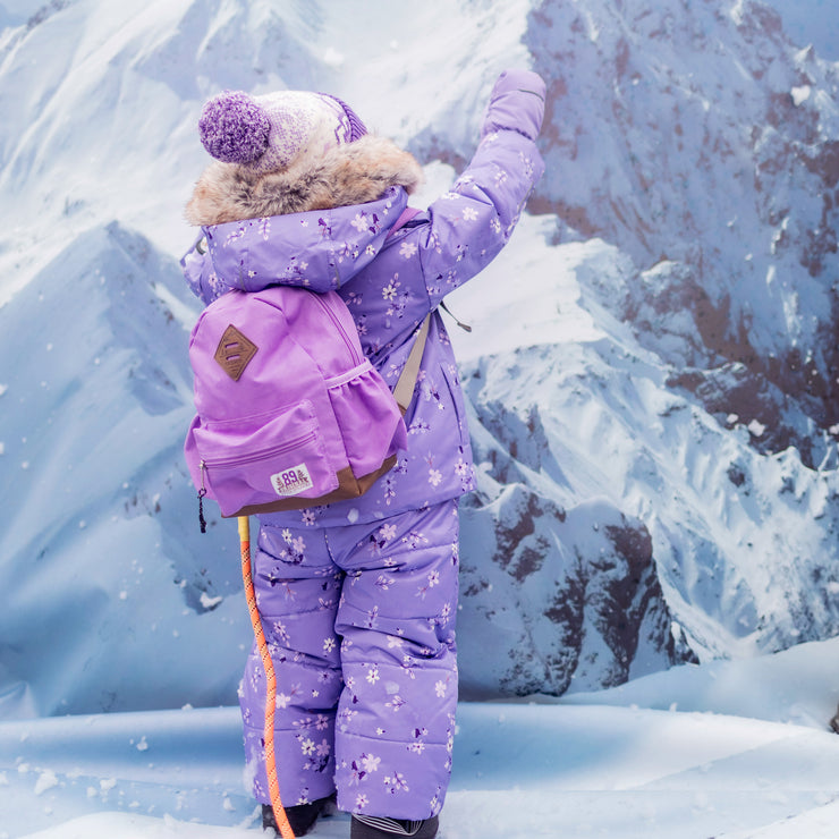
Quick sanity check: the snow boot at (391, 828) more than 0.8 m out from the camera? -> Yep.
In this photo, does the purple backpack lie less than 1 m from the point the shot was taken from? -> Nope.
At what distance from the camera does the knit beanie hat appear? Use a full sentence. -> The depth of the knit beanie hat is 1.60 m.
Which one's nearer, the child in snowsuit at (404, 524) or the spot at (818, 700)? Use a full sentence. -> Between the child in snowsuit at (404, 524) and the spot at (818, 700), the lens is nearest to the child in snowsuit at (404, 524).
